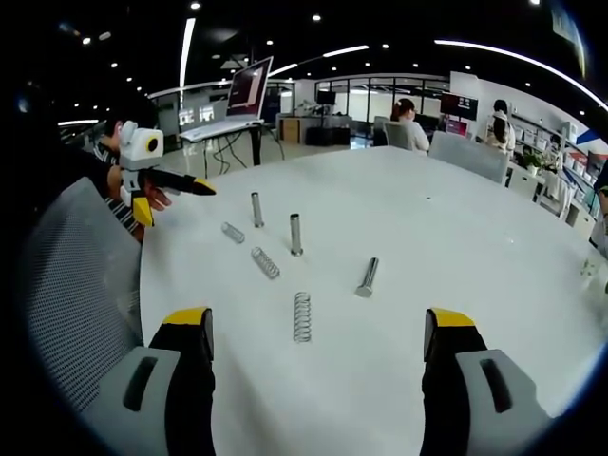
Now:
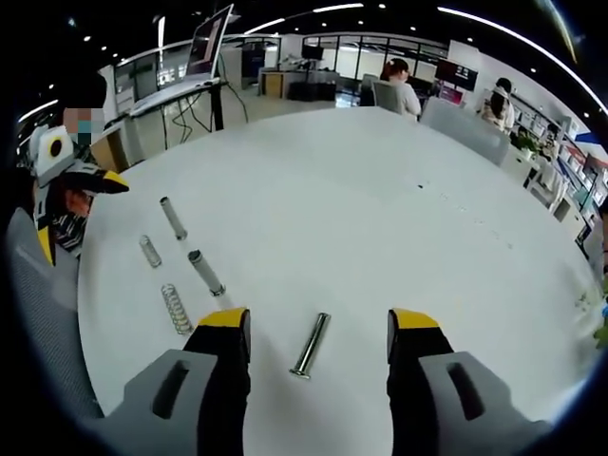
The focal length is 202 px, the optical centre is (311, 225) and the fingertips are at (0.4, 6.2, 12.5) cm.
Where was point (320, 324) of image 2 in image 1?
[372, 262]
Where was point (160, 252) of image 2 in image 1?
[242, 234]
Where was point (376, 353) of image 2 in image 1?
[416, 284]
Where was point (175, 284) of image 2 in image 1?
[261, 250]
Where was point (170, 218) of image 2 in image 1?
[255, 209]
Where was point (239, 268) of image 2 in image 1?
[310, 241]
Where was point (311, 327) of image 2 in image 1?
[366, 265]
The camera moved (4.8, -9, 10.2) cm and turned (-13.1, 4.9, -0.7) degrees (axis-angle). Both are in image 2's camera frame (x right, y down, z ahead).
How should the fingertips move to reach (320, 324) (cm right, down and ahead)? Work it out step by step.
Match in image 1: (372, 262)
Lens distortion: small
Without the rotation = (372, 262) rotated by (13.1, -4.9, 0.7) degrees = (353, 216)
Disparity in y = 216 - 324 = -108 px
Pixels from centre = 216 - 225 = -9 px
Depth = (focal length · move down - pixels from centre · move ahead) / disparity = (202 · (-9) - (-9) · 10.2) / (-108) = (-1818 - (-91.8)) / (-108) = -1726.2 / (-108) = 16.0 cm
Right of the camera ≈ 0.8 cm
Down from the camera ≈ 8.6 cm
From the fingertips = (right, down, depth) - fingertips = (0.8, 8.6, 16.0) - (0.4, 6.2, 12.5) = (0.4, 2.4, 3.5) cm
Between the fingers? no
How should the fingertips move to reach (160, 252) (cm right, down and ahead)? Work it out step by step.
Match in image 1: (242, 234)
Lens distortion: too large to triangulate
Depth ≈ 19.5 cm
Right of the camera ≈ -18.7 cm
Down from the camera ≈ 3.3 cm
From the fingertips = (right, down, depth) - fingertips = (-18.7, 3.3, 19.5) - (0.4, 6.2, 12.5) = (-19.1, -2.9, 7.0) cm
Between the fingers? no
